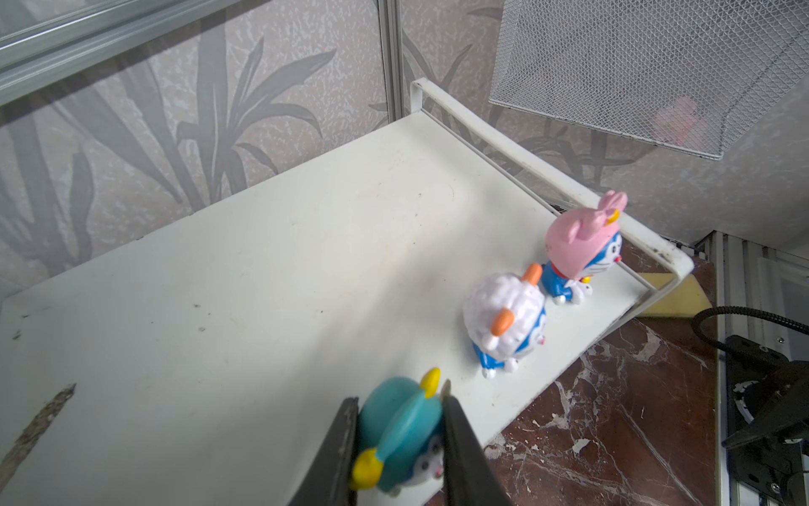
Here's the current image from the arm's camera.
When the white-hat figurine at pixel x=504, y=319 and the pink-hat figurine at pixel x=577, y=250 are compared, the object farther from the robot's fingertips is the pink-hat figurine.
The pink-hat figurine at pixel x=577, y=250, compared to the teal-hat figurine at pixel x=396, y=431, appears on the right side in the image.
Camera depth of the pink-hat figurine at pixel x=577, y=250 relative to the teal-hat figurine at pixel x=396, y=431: farther.
